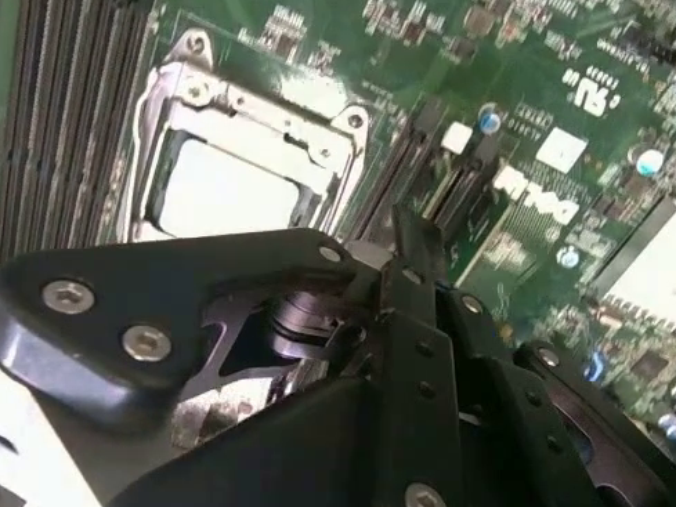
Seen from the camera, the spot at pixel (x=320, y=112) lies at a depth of 0.184 meters.
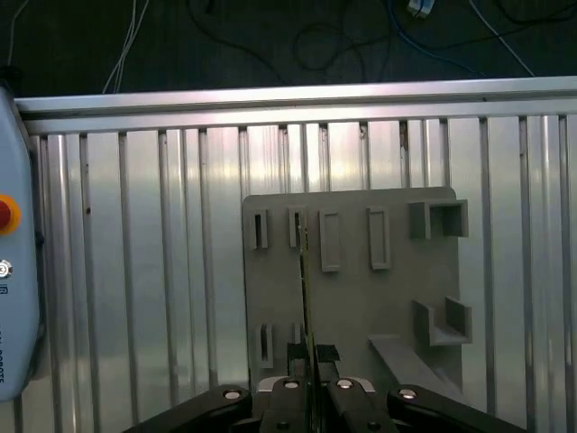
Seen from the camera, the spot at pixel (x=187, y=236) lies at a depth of 0.355 meters.
